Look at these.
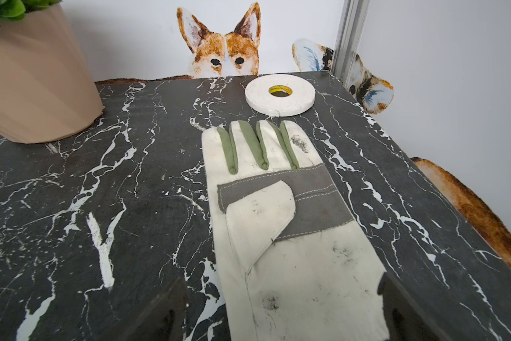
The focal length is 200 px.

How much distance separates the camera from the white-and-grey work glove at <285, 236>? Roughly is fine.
The photo places the white-and-grey work glove at <285, 236> at a depth of 7 in.
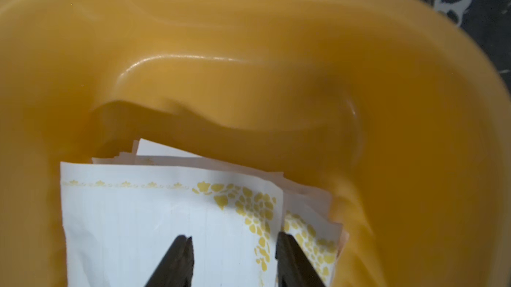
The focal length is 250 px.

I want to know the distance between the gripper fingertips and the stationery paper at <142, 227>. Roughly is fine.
The Euclidean distance from the gripper fingertips to the stationery paper at <142, 227> is 2 in.
